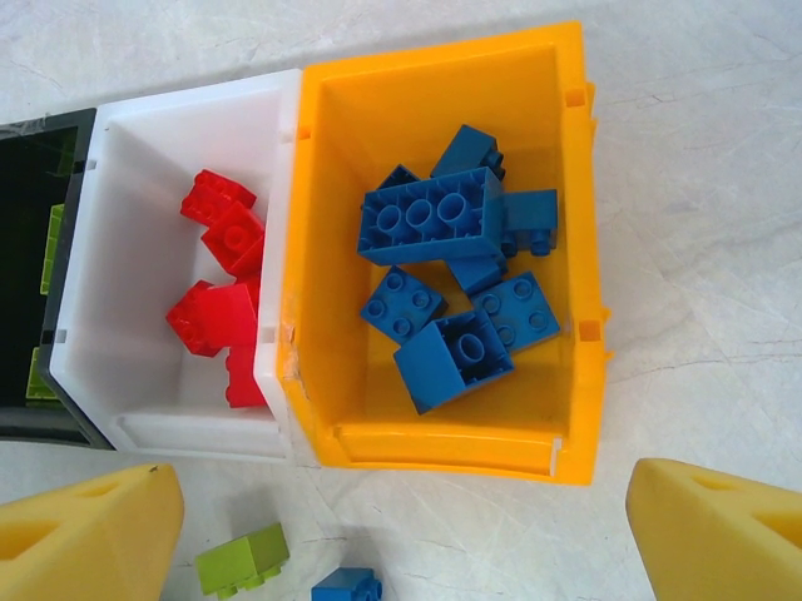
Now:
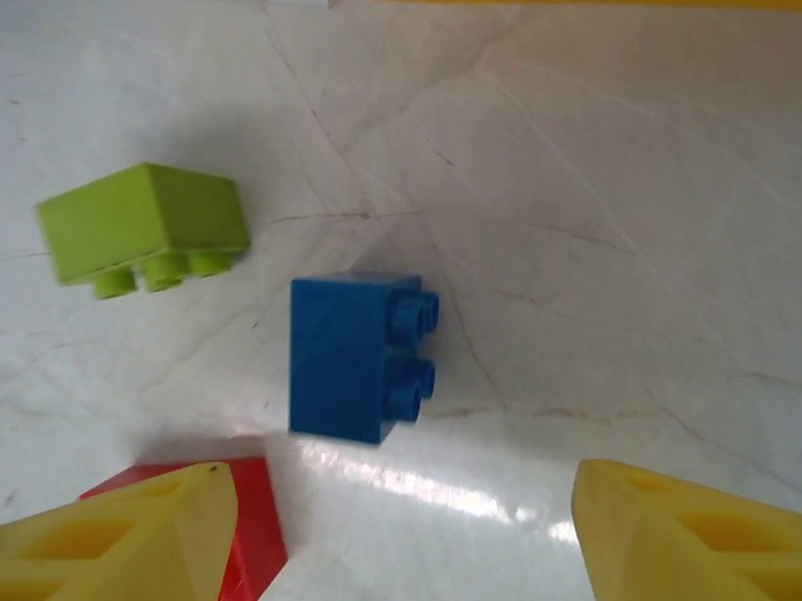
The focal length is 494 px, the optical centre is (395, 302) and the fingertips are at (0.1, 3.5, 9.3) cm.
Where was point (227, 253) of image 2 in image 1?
[280, 565]
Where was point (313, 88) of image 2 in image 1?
[316, 476]
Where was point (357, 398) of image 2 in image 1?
out of view
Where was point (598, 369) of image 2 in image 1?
out of view
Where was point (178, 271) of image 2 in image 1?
[259, 583]
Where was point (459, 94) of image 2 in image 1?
[380, 479]
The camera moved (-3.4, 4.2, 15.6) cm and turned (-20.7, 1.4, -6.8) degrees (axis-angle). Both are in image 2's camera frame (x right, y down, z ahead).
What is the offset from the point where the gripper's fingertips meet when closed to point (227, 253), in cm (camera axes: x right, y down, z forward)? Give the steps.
Same point in image 1: (280, 565)
Lens distortion: small
Without the rotation = (280, 565) rotated by (20.7, -1.4, 6.8) degrees = (263, 353)
Disparity in y = 353 - 253 = 100 px
Pixels from centre = 353 - 302 = 51 px
Depth = (focal length * move down - pixels from centre * move ahead) / disparity = (494 * 4.2 - 51 * 15.6) / 100 = (2074.8 - 795.6) / 100 = 1279.2 / 100 = 12.8 cm
Right of the camera = (x - centre x) * depth / focal length = (227 - 395) * 12.8 / 494 = -4.4 cm
Down from the camera = (y - centre y) * depth / focal length = (253 - 302) * 12.8 / 494 = -1.3 cm
Offset = (right, down, depth) - fingertips = (-4.4, -1.3, 12.8) - (0.1, 3.5, 9.3) = (-4.5, -4.8, 3.5) cm
Would the fingertips close on that exact spot? no
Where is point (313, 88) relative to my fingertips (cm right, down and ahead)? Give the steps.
Same point in image 1: (316, 476)
Lens distortion: small
Without the rotation = (316, 476) rotated by (20.7, -1.4, 6.8) degrees = (299, 281)
Disparity in y = 281 - 88 = 193 px
Pixels from centre = 281 - 302 = -21 px
Depth = (focal length * move down - pixels from centre * move ahead) / disparity = (494 * 4.2 - (-21) * 15.6) / 193 = (2074.8 - (-327.6)) / 193 = 2402.4 / 193 = 12.4 cm
Right of the camera = (x - centre x) * depth / focal length = (313 - 395) * 12.4 / 494 = -2.1 cm
Down from the camera = (y - centre y) * depth / focal length = (88 - 302) * 12.4 / 494 = -5.4 cm
Offset = (right, down, depth) - fingertips = (-2.1, -5.4, 12.4) - (0.1, 3.5, 9.3) = (-2.2, -8.9, 3.1) cm
Would the fingertips close on that exact spot? no
